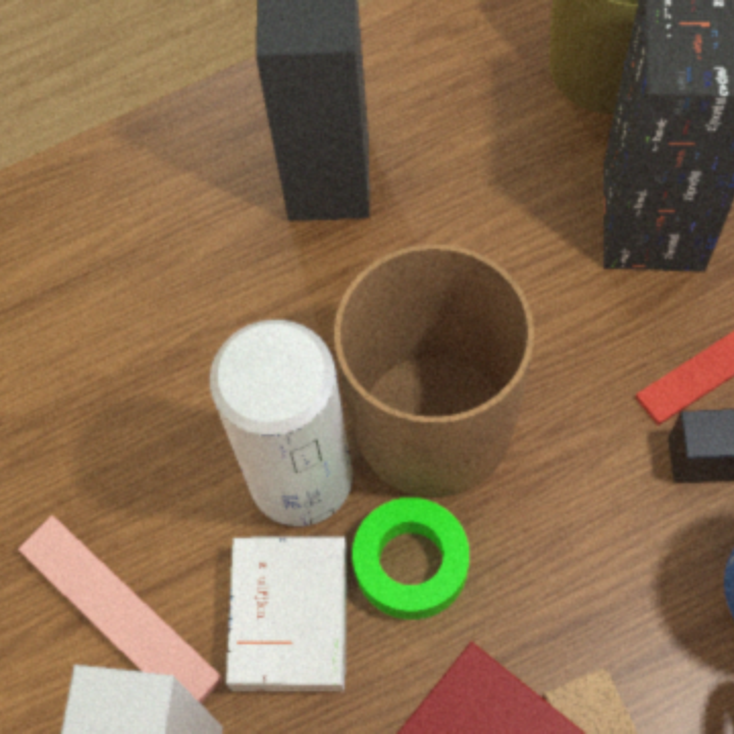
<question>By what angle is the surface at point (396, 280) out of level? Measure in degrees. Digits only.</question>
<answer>90</answer>
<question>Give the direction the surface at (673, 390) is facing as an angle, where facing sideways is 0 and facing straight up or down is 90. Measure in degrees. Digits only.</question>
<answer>90</answer>
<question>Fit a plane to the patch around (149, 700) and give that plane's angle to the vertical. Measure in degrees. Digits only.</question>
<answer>90</answer>
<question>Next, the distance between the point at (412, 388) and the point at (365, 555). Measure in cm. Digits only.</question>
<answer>9.9</answer>
